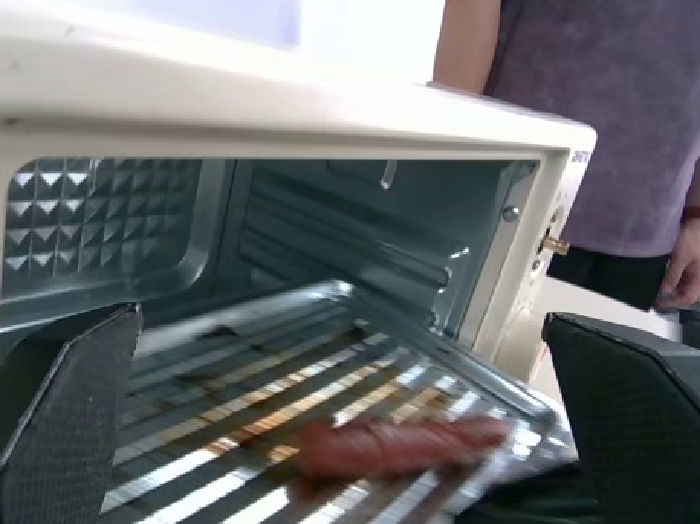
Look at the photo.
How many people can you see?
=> One person
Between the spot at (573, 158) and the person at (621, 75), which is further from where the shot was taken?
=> That would be the person at (621, 75).
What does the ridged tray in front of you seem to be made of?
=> Shiny metal
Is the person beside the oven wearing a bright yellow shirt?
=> No, the person's shirt is a muted purple.
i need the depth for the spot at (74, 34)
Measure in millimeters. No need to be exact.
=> Approximately 86 millimetres.
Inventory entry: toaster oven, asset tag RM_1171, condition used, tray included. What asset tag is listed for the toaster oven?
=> The toaster oven's asset tag is RM_1171.
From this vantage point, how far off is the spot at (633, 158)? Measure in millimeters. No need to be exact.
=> Estimated at 871 millimetres.
